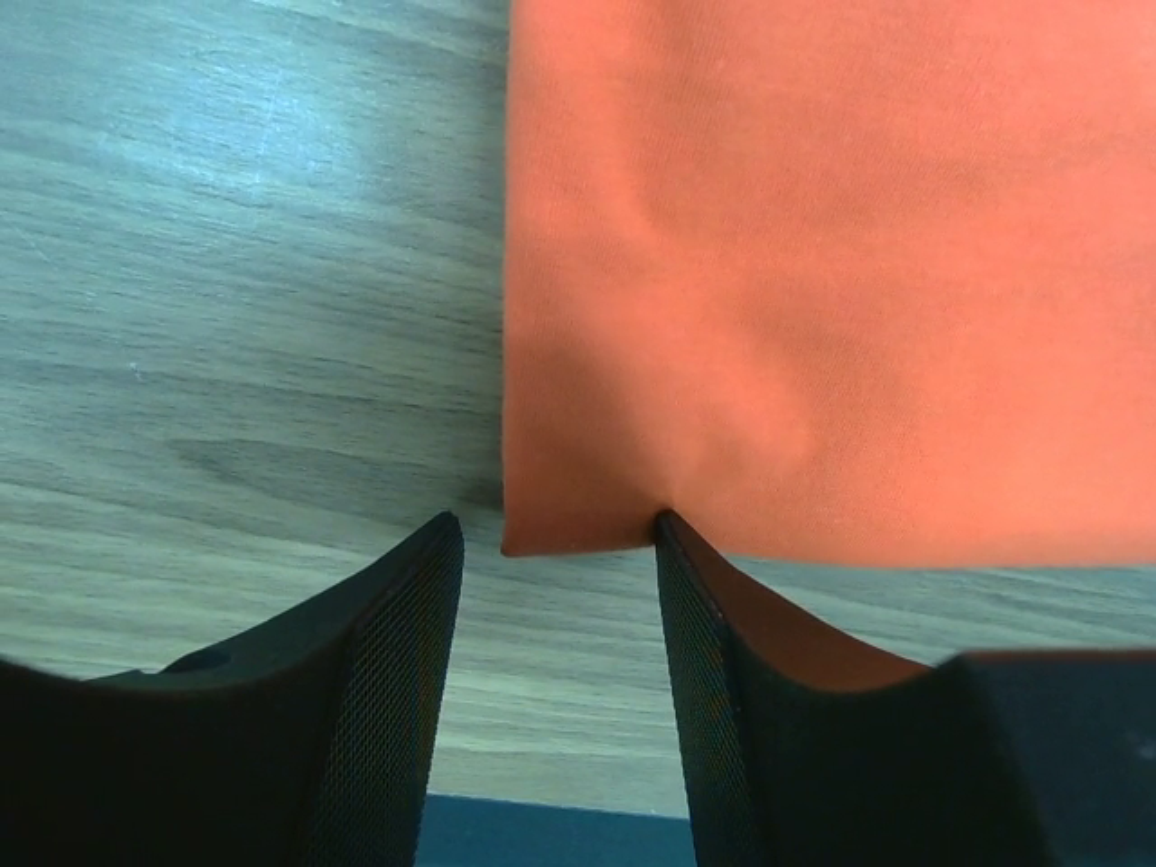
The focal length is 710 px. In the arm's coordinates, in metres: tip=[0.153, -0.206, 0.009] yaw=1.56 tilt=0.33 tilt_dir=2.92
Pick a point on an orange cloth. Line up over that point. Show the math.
Orange cloth: pixel (833, 244)
Where the gripper would land: (555, 520)
Gap right in the image ~ 0.048 m
Gap up in the image ~ 0.059 m
Image right, in the arm's axes = (cos(yaw), sin(yaw)) = (cos(1.56), sin(1.56)) = (0.011, 1.000)
Image up, in the arm's axes = (-sin(yaw), cos(yaw)) = (-1.000, 0.011)
Move = gap right * image right + gap up * image up = 0.048 * (0.011, 1.000) + 0.059 * (-1.000, 0.011) = (-0.058, 0.049) m
New position = tip + move = (0.153, -0.206) + (-0.058, 0.049) = (0.095, -0.157) m
Length of the move = sqrt((-0.058)**2 + 0.049**2) = 0.076 m
Lined up before moving (within 0.02 m)? 0.076 >= 0.02, so no
